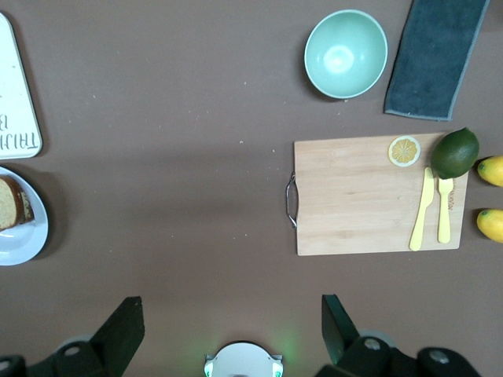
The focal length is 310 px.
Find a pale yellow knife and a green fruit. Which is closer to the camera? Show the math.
Pale yellow knife: pixel (428, 182), depth ≈ 58.3 cm
Green fruit: pixel (454, 155), depth ≈ 50.8 cm
Compare the depths: 50.8 < 58.3
Closer: green fruit
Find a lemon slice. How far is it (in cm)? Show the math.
Position in the image: (404, 151)
Edges: (388, 151), (420, 151)
Size in the image = 420 - 388 = 32 px
Actual size ≈ 5.9 cm
Depth = focal length * actual size / size in the image = 310 * 5.9 / 32 = 57.2 cm
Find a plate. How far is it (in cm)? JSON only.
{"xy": [21, 241], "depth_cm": 63.6}
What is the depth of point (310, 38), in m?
0.49
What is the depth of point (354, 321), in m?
0.68
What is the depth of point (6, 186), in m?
0.57
